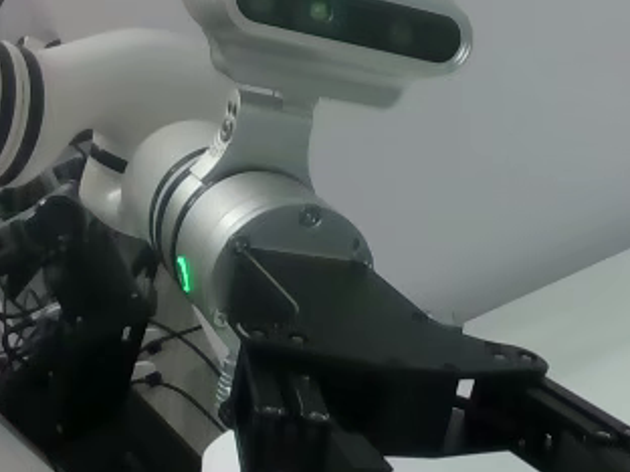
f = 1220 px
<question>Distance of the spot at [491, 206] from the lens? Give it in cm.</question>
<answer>~85 cm.</answer>
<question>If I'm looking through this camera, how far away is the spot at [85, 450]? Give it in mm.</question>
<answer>~1840 mm.</answer>
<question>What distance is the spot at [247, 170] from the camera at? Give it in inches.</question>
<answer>~17 in.</answer>
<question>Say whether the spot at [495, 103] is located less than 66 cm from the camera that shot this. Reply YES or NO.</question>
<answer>NO.</answer>
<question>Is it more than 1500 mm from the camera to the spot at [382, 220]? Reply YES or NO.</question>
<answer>NO.</answer>
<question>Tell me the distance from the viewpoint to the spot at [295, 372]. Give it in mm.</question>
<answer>~326 mm.</answer>
